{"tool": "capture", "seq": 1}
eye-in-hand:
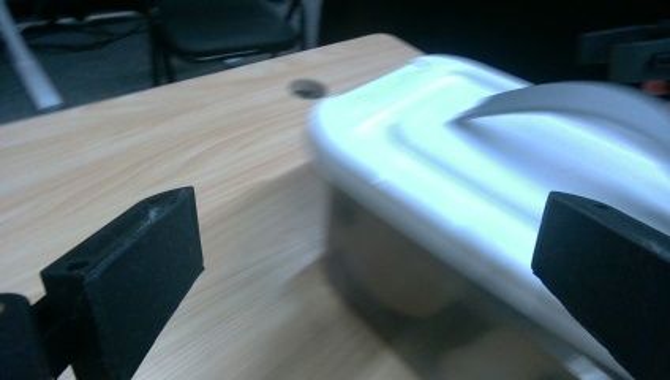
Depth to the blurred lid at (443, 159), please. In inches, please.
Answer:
6.9 inches
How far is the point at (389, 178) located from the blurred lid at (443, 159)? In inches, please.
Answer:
1.5 inches
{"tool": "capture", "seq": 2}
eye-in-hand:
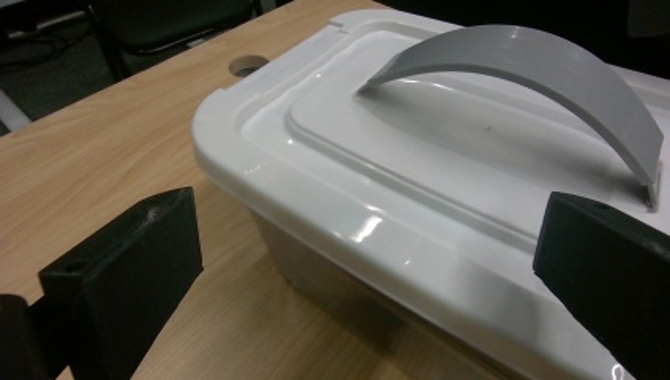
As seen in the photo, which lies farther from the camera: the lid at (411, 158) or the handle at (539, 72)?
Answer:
the lid
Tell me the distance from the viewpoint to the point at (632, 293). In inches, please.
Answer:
2.5 inches
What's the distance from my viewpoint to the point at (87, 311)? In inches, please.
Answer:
2.1 inches
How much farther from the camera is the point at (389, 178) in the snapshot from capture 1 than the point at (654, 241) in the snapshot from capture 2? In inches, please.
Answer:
3.6 inches
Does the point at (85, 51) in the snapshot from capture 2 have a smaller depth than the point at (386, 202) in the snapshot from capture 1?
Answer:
nope
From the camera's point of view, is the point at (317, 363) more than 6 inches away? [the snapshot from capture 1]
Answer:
yep
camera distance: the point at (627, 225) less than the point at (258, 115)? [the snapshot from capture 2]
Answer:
yep
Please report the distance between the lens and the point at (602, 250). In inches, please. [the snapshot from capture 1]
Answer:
2.9 inches
